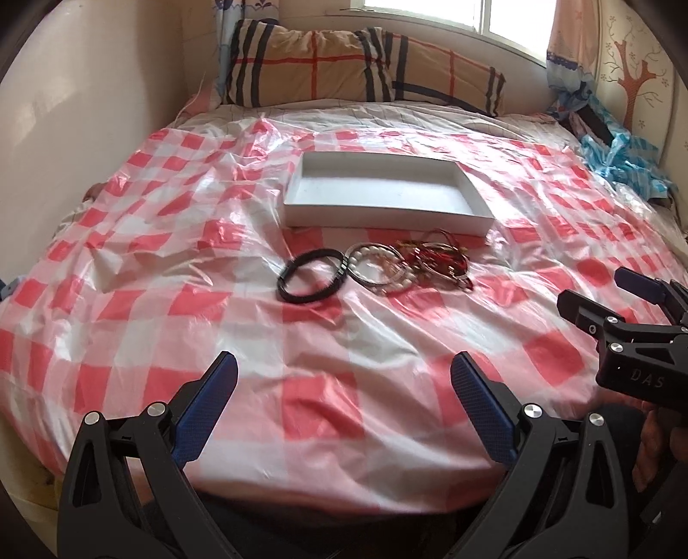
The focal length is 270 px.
<question>Pixel (414, 326) — depth?
A: 22cm B: 11cm</question>
<answer>A</answer>
<question>What depth does the camera see the empty white shallow box seen at (382, 217) at?
A: 63cm B: 33cm</question>
<answer>B</answer>
<question>Is pixel (139, 289) in front of pixel (346, 482), as seen from the camera?
A: No B: Yes</question>
<answer>A</answer>
<question>In this photo, does pixel (289, 406) lie less than 8cm from the point the shot was taken from?
A: Yes B: No</question>
<answer>B</answer>
<question>At what distance from the camera does pixel (505, 270) appear?
A: 31cm B: 50cm C: 82cm</question>
<answer>A</answer>
